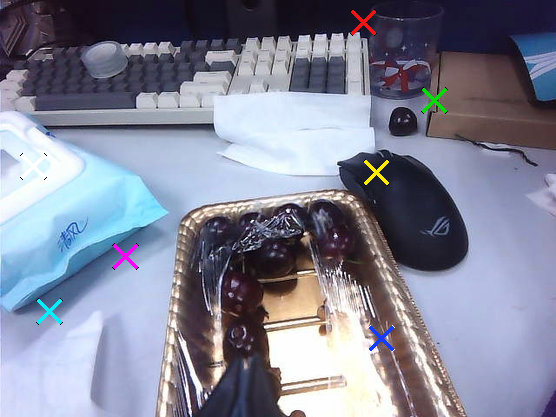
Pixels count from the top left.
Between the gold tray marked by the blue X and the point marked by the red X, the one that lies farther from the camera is the point marked by the red X.
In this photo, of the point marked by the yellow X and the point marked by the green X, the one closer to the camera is the point marked by the yellow X.
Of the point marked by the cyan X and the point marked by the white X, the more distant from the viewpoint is the point marked by the white X.
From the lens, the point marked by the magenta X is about twelve inches away.
